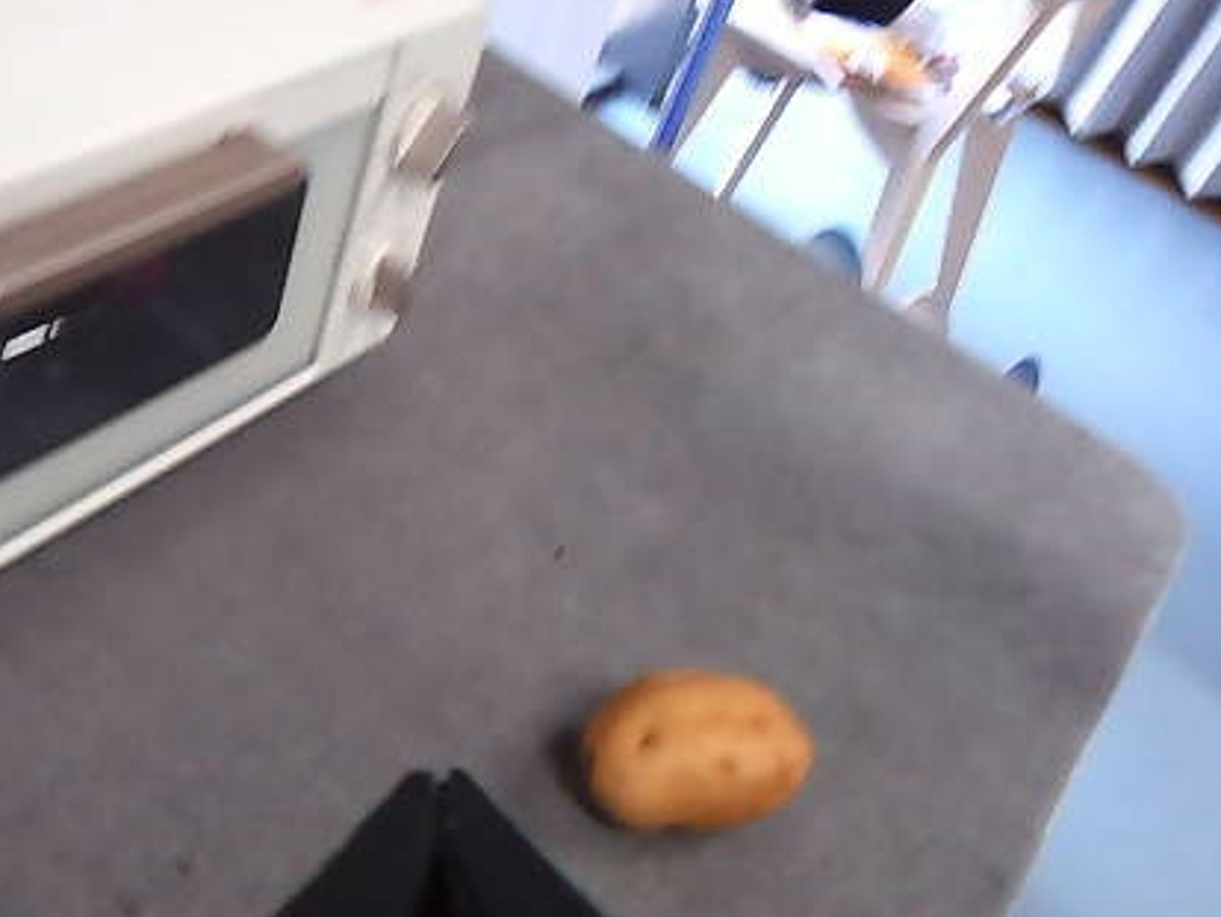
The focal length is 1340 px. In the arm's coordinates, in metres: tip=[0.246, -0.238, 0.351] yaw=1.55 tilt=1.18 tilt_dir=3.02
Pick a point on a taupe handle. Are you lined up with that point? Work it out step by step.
Taupe handle: at (10, 266)
Where the gripper would land if lowered vertically: below the image
Error right in the image ≈ -0.096 m
Error up in the image ≈ 0.266 m
Image right, in the arm's axes = (cos(yaw), sin(yaw)) = (cos(1.55), sin(1.55)) = (0.021, 1.000)
Image up, in the arm's axes = (-sin(yaw), cos(yaw)) = (-1.000, 0.021)
Move = error right × image right + error up × image up = -0.096 × (0.021, 1.000) + 0.266 × (-1.000, 0.021) = (-0.268, -0.090) m
New position = tip + move = (0.246, -0.238) + (-0.268, -0.090) = (-0.022, -0.328) m
Length of the move = √((-0.268)² + (-0.090)²) = 0.283 m
Lined up (within 0.02 m)? 0.283 ≥ 0.02, so no
